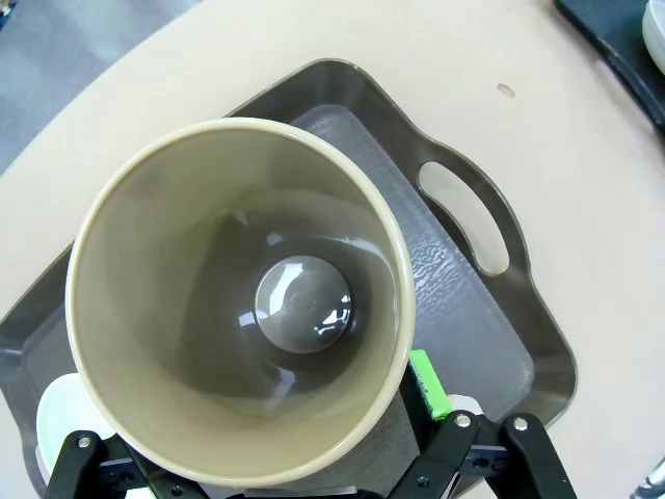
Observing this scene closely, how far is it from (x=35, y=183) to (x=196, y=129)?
0.310 m

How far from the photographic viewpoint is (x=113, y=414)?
0.243 ft

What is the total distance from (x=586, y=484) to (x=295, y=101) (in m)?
0.374

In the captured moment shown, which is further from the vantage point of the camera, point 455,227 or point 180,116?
point 180,116

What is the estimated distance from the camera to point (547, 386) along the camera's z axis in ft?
0.702

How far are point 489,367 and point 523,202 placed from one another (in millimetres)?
118

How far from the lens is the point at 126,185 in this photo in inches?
3.26

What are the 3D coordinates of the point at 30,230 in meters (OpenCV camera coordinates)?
(-0.266, -0.025, 0.268)

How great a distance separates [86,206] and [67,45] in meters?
1.550

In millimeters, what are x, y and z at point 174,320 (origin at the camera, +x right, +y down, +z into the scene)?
(-53, 22, 125)

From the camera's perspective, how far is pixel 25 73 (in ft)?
3.841

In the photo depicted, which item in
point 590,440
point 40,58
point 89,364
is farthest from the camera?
point 40,58

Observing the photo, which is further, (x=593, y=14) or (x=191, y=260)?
(x=593, y=14)

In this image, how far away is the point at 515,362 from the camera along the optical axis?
0.226 m

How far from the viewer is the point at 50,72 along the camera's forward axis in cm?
115.6

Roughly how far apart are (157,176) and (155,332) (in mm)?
53

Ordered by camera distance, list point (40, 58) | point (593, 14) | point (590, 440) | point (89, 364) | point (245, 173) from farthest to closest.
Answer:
point (40, 58)
point (593, 14)
point (590, 440)
point (245, 173)
point (89, 364)

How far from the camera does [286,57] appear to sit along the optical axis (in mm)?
267

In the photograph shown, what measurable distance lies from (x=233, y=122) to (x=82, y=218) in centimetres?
25.5

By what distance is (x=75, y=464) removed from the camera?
72mm

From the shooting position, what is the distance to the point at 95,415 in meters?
0.187

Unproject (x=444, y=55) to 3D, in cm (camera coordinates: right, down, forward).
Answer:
(9.5, -16.0, 25.9)
